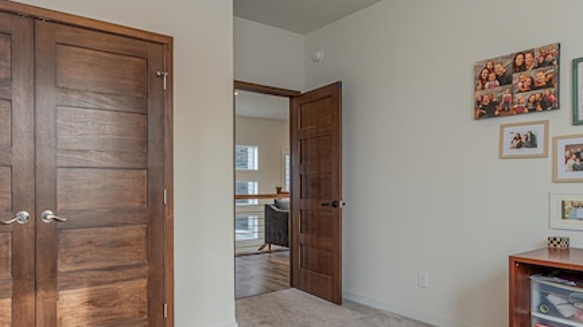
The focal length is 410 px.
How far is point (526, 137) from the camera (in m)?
2.69
